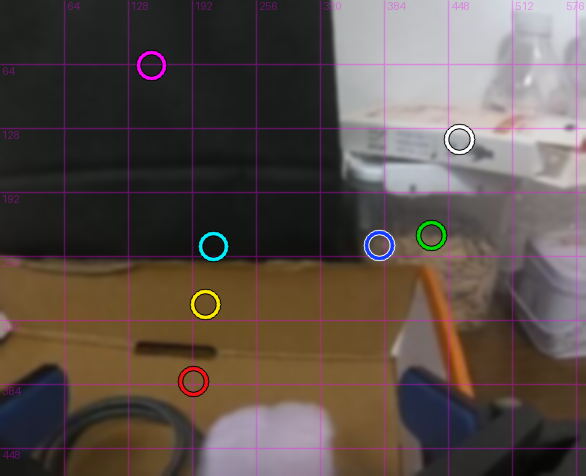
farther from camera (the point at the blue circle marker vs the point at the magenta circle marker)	point at the blue circle marker
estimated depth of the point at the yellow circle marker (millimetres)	320
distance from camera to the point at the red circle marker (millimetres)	310
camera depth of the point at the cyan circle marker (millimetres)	317
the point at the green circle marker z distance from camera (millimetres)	324
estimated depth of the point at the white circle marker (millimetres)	276
